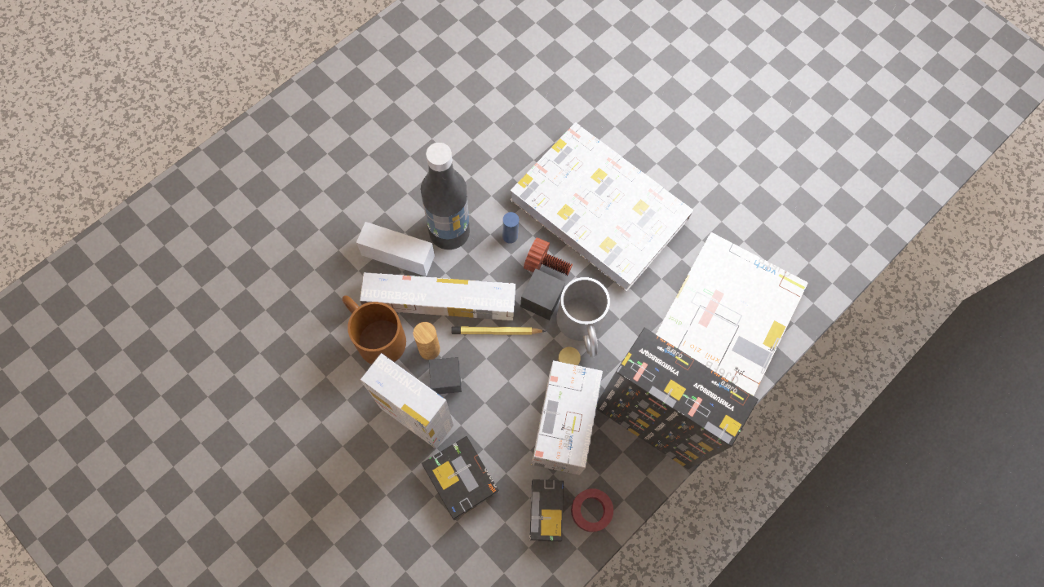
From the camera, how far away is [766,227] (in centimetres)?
119.0

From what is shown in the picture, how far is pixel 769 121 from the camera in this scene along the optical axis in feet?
4.100

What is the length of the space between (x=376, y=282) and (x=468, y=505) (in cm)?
32.6

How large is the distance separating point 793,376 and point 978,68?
0.778 meters

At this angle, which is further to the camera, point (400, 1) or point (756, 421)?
point (756, 421)

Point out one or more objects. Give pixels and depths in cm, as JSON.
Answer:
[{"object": "cylinder", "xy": [569, 356], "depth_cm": 108.3}]

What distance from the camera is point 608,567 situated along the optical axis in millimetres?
1679

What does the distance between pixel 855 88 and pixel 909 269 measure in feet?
2.651

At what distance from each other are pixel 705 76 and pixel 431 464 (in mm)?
741

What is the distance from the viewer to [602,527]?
102.3 cm

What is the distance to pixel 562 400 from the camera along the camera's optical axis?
3.329 ft

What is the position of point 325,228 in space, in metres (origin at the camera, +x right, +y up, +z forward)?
(-0.287, 0.095, 1.167)

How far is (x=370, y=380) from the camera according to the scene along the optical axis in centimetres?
92.0

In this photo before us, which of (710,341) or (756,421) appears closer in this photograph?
(710,341)

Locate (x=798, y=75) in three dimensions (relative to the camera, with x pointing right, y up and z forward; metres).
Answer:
(0.443, 0.350, 1.280)

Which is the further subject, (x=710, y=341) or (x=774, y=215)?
(x=774, y=215)

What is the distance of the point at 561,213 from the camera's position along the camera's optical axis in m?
1.151

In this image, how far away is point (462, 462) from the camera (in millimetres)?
1035
